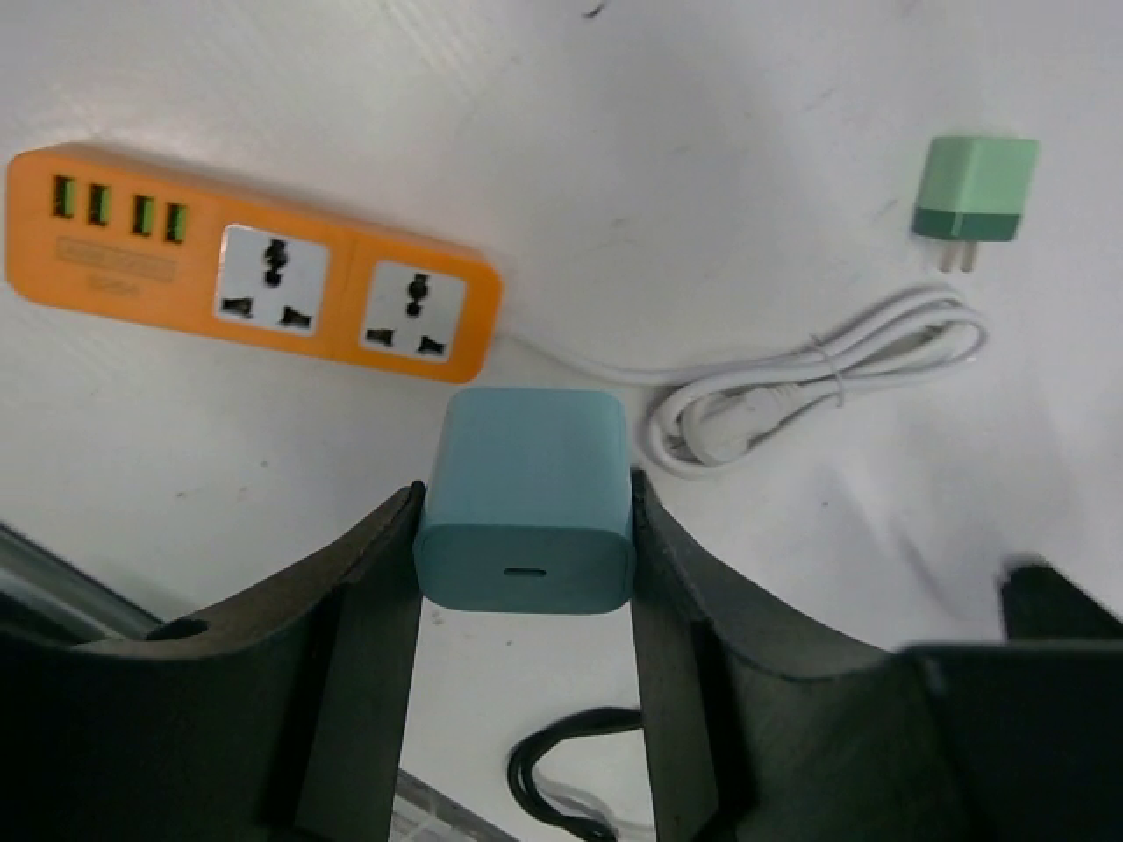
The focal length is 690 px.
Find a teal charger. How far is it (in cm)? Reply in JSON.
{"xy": [523, 534], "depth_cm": 12.3}
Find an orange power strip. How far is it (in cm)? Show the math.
Position in the image: (114, 235)
Edges: (233, 340), (262, 197)
Size in pixels = √((262 − 233)² + (340 − 197)²) = 146 px
Real size ≈ 5.0 cm
Depth = focal length × real size ÷ size in pixels = 690 × 5.0 ÷ 146 = 23.6 cm
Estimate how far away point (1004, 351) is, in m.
0.382
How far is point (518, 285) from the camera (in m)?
0.292
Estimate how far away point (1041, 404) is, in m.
0.406
